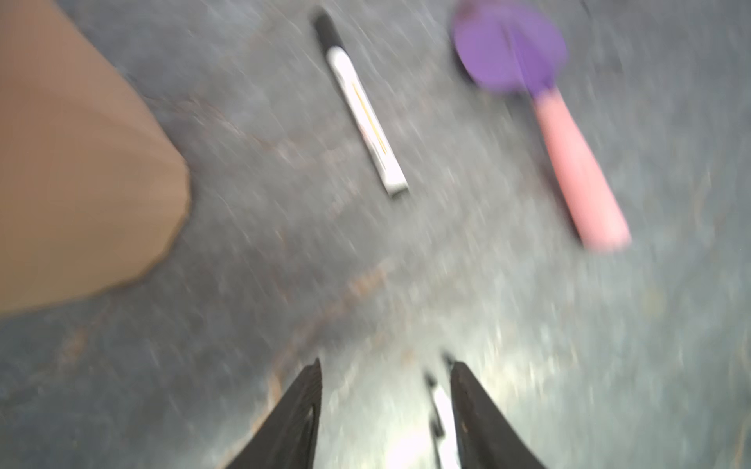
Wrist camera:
- What is the Euclidean distance from the gripper fingertips to the white pen at <392, 176>? Roughly is fine.
- About 0.11 meters.
